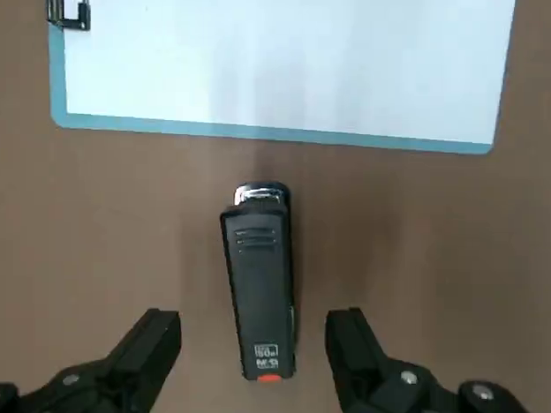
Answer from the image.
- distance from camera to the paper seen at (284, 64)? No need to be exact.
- 23 cm.
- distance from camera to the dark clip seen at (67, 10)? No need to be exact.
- 22 cm.
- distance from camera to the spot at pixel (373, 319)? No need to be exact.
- 26 cm.
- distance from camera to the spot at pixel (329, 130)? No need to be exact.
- 24 cm.
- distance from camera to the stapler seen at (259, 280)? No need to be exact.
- 18 cm.
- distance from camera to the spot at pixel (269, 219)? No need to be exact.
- 16 cm.
